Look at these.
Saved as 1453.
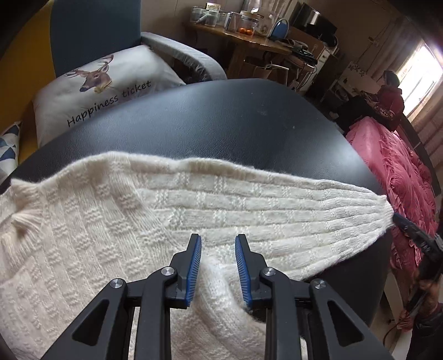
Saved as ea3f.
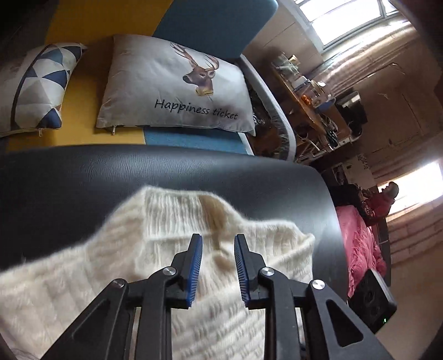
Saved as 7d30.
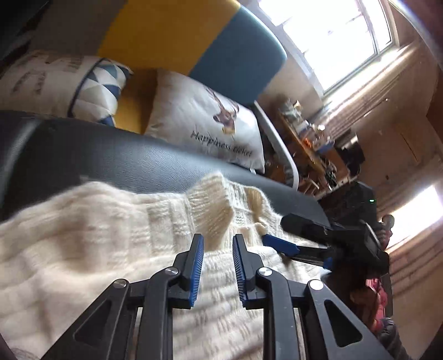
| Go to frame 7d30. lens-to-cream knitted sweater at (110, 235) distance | 95 millimetres |
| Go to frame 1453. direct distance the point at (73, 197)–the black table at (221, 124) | 200 millimetres |
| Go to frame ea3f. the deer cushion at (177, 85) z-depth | 356 millimetres |
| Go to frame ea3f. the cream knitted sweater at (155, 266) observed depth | 113 millimetres |
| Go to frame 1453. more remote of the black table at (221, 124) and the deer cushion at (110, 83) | the deer cushion |
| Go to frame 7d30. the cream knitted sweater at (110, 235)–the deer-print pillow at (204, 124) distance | 472 millimetres |
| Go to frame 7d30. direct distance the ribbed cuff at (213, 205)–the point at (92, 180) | 124 millimetres |
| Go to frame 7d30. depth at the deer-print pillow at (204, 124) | 500 millimetres |
